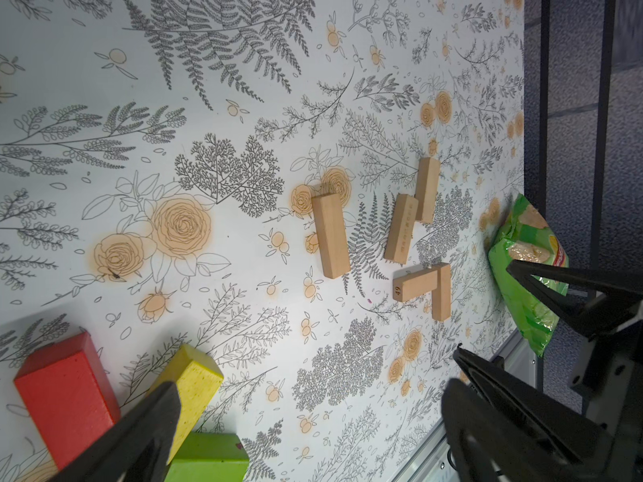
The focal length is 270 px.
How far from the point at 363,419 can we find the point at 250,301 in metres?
0.214

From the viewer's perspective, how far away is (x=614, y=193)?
0.533 m

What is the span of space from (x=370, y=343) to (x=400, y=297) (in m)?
0.064

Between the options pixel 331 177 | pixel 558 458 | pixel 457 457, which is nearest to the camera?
pixel 457 457

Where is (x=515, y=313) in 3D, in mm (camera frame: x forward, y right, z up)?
(492, 334, -117)

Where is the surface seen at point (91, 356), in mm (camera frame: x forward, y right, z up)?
(148, -133, -62)

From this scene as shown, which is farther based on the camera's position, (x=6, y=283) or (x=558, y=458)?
(x=558, y=458)

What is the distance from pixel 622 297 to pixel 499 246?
25.8 cm

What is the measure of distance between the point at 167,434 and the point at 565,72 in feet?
2.531

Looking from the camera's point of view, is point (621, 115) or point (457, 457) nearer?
point (457, 457)

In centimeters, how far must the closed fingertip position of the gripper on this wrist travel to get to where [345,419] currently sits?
25.8

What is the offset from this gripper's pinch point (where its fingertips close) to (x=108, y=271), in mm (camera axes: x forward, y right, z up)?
(69, -130, 32)

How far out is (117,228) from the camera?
16.6cm

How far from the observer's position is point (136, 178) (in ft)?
0.555

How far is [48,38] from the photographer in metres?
0.139

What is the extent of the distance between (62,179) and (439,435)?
0.557 meters

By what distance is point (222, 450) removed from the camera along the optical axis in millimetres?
202

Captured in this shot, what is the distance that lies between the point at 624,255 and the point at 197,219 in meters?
0.750

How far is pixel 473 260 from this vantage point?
1.518 feet

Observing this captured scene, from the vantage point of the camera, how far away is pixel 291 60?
229 millimetres

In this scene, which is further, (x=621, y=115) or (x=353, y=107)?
(x=621, y=115)

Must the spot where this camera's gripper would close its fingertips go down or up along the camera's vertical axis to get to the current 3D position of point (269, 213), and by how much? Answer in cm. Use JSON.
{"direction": "up", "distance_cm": 7.2}

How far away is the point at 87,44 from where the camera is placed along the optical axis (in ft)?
0.488

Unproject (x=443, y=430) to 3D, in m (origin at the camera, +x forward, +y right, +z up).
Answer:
(0.455, 0.197, -0.289)

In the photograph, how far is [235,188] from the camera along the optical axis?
0.210m

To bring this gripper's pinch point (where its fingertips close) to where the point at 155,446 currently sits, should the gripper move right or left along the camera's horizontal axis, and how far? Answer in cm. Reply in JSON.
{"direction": "left", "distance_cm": 4.7}

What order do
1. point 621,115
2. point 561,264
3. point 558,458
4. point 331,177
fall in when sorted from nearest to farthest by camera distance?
point 558,458 < point 331,177 < point 561,264 < point 621,115
